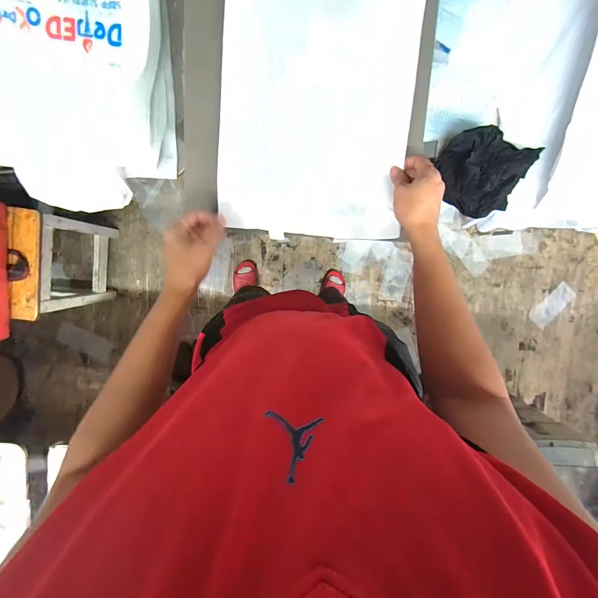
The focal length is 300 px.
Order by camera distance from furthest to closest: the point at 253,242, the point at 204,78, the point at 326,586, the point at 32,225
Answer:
the point at 253,242 > the point at 32,225 > the point at 204,78 > the point at 326,586

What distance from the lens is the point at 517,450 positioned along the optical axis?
0.310 meters

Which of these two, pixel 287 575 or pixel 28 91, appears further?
pixel 28 91

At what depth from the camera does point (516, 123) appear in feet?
2.002

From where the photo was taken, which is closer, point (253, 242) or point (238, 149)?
point (238, 149)

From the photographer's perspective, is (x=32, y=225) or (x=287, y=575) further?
(x=32, y=225)

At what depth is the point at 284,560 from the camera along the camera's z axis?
155mm

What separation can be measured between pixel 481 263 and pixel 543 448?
0.782m

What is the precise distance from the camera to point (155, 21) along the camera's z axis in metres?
0.499

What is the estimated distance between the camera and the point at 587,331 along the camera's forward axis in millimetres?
1522

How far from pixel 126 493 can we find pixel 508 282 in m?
1.677

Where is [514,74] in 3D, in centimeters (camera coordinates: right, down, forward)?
(42.6, -44.3, 59.9)

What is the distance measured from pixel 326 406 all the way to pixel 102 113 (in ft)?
2.019

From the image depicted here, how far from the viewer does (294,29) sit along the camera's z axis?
0.478 m

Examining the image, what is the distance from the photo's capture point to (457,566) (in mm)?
153

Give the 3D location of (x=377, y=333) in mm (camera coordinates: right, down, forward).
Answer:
(123, 54, 474)

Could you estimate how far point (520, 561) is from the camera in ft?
0.502

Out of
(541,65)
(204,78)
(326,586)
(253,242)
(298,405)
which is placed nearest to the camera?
(326,586)

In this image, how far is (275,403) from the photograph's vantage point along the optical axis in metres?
0.247

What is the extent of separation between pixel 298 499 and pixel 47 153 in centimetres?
71.9

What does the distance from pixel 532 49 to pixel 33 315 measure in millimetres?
1398

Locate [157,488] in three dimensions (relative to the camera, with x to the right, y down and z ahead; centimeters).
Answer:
(-8.7, 11.6, 18.6)

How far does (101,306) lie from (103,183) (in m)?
0.961
